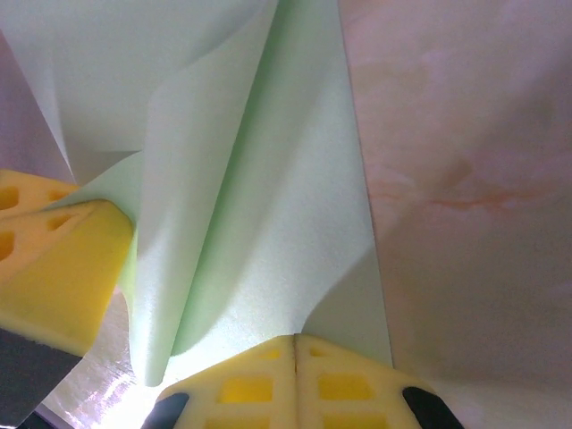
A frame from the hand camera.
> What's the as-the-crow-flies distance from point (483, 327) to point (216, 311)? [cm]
6.9 cm
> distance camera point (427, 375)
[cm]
7.7 cm
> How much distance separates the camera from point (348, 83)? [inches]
2.4 in
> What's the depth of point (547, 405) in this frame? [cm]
6.5 cm
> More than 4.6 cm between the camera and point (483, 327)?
yes
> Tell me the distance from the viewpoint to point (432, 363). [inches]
2.9 in
